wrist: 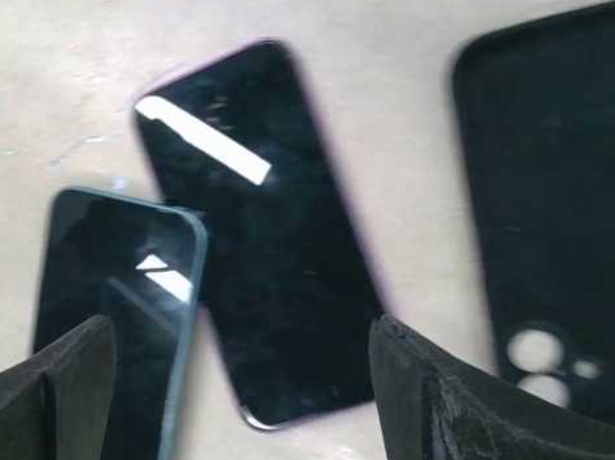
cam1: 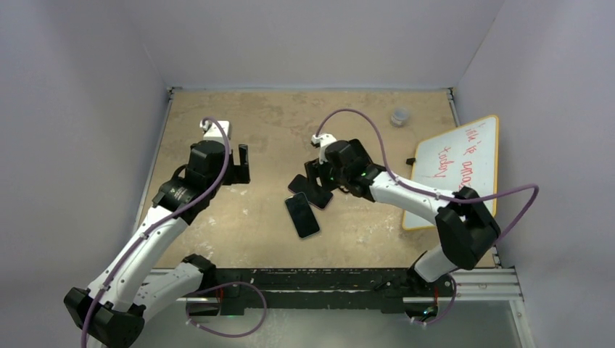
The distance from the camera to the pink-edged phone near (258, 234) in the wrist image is 22 centimetres.
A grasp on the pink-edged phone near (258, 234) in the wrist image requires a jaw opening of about 6 centimetres.
